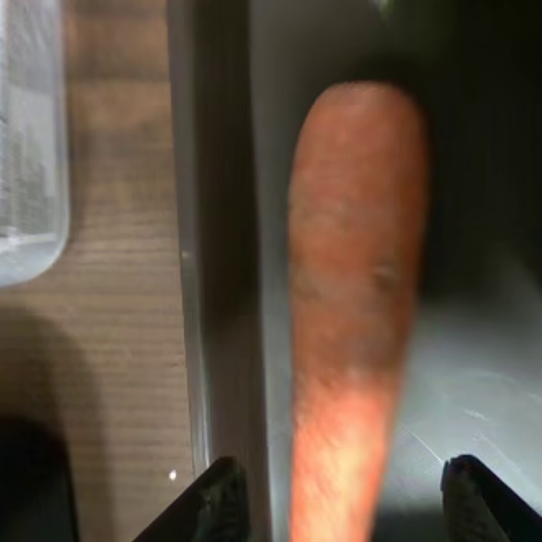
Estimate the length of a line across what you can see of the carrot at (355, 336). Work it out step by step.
Real span ~ 2.5 cm
Edge pixels: (293, 336), (408, 336)
Span in pixels = 408 - 293 = 115 px
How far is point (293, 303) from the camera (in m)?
0.116
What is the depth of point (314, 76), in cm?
13.0
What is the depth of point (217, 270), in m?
0.141
